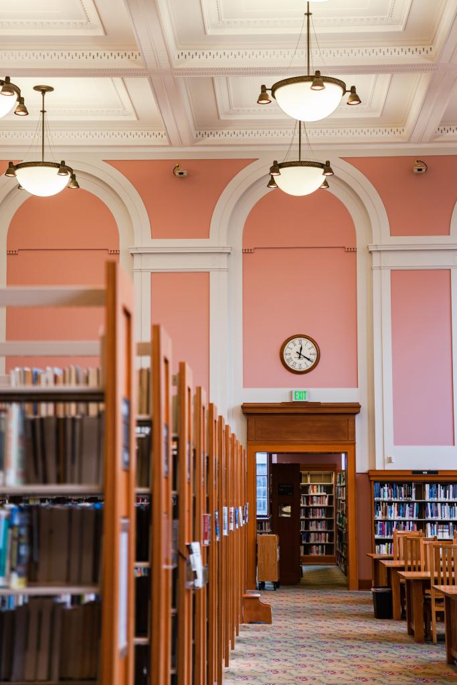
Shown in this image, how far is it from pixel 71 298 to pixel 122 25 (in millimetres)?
8112

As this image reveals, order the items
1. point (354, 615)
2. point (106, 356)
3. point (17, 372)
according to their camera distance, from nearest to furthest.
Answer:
point (106, 356) → point (17, 372) → point (354, 615)

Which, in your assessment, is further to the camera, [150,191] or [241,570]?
[150,191]

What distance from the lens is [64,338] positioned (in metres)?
13.6

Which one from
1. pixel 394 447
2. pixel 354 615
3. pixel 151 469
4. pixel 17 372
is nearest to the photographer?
pixel 151 469

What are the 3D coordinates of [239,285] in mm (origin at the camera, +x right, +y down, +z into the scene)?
(184, -915, 14016)

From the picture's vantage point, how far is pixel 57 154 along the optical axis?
46.4 ft

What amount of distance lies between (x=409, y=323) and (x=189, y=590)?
936 cm

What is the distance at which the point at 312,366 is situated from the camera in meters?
13.8

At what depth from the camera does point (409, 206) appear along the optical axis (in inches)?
548

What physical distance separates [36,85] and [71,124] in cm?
141

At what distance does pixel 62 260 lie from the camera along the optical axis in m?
14.0

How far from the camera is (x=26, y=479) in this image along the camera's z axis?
345cm

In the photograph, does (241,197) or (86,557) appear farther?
(241,197)

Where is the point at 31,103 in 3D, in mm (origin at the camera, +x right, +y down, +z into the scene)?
(-3014, -3665, 13266)

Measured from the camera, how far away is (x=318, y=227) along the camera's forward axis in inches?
555

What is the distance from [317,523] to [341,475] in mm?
2157

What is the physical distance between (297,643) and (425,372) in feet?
19.3

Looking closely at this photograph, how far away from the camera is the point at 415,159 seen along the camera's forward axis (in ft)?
46.0

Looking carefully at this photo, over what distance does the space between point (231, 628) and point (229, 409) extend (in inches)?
210

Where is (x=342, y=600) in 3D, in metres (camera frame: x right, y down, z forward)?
(1.61, 3.62, 12.15)

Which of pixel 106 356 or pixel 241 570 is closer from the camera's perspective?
pixel 106 356

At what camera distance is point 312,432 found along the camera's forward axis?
1357 centimetres
